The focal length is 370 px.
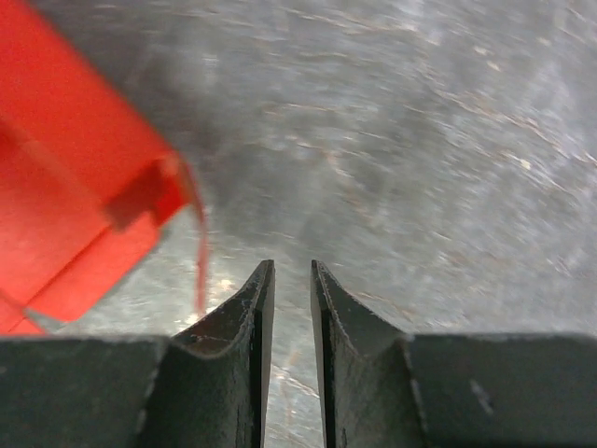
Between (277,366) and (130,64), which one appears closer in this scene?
(130,64)

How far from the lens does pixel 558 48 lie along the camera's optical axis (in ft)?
0.611

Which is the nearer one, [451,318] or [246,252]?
[246,252]

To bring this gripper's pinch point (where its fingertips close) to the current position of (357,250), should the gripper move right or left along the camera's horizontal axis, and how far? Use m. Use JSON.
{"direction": "right", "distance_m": 0.036}

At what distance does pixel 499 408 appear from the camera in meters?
0.030

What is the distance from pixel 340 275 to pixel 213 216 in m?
0.076

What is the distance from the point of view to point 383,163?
0.190m

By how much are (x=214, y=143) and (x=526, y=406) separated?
6.62 inches

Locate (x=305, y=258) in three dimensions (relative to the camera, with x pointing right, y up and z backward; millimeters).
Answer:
(5, -18, -198)

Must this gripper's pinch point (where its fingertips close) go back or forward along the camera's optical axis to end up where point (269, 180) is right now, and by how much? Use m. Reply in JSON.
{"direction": "forward", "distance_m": 0.036}

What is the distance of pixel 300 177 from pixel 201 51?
0.075 metres

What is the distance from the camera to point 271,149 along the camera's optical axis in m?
0.182

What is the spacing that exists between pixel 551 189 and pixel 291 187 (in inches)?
5.88

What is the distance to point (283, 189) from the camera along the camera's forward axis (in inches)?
7.38

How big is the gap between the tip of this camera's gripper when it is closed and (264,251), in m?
0.048

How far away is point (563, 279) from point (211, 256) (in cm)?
21.3

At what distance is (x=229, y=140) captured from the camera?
17.8cm

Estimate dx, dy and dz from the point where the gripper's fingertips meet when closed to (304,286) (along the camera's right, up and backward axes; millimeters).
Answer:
(6, -16, -53)

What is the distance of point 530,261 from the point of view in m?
0.216

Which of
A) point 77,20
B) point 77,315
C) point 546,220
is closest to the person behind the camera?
point 77,20

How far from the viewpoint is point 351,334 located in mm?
77

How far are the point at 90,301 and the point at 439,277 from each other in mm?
192

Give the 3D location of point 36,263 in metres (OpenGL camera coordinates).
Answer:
(-0.129, -0.019, -0.178)

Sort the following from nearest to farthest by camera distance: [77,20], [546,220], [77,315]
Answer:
1. [77,20]
2. [77,315]
3. [546,220]

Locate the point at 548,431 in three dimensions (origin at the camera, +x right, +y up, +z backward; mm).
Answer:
(20, -17, -29)

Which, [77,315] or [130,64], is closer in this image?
[130,64]

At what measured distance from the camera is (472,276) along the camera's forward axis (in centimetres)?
21.4
